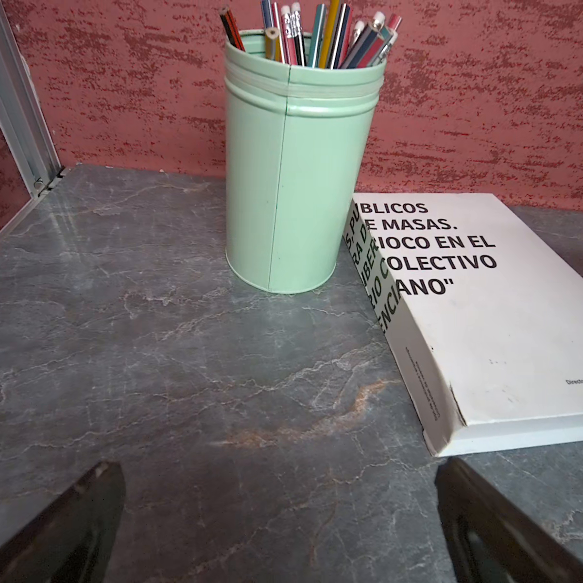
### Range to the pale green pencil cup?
18.3 cm or so.

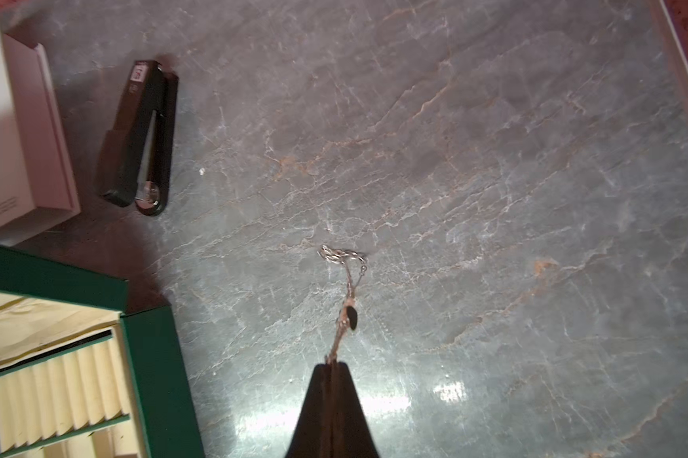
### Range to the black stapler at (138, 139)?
26.4 cm or so.

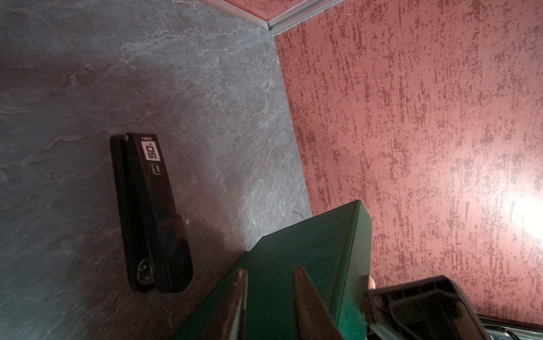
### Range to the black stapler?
17.1 cm or so.

